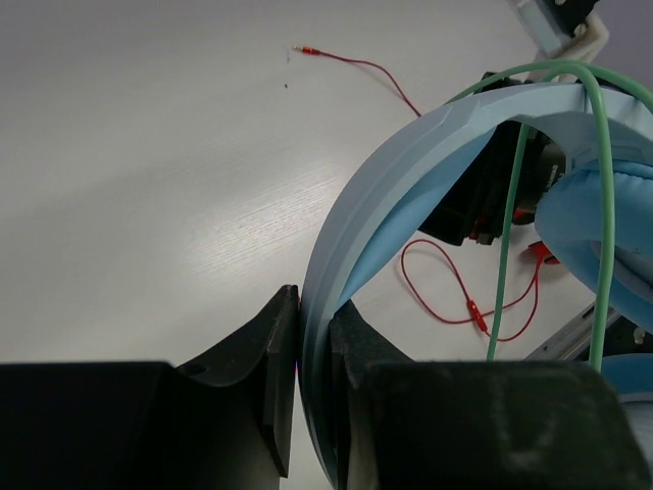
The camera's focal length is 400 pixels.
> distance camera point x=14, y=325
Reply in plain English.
The estimated depth of point x=14, y=325 from the camera is 37.5 cm.
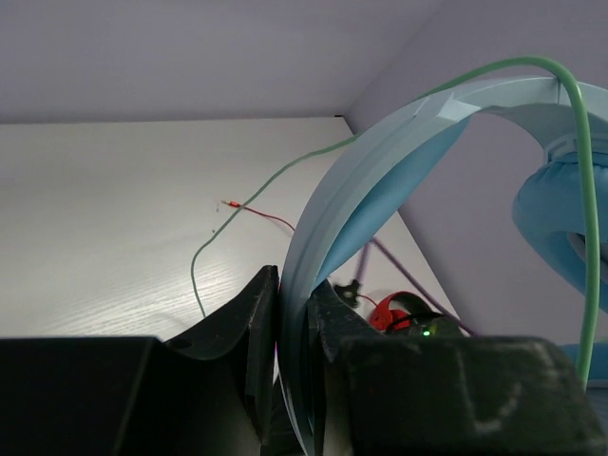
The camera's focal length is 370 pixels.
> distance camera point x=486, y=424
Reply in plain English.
The estimated depth of point x=486, y=424 from the camera is 2.9 cm.
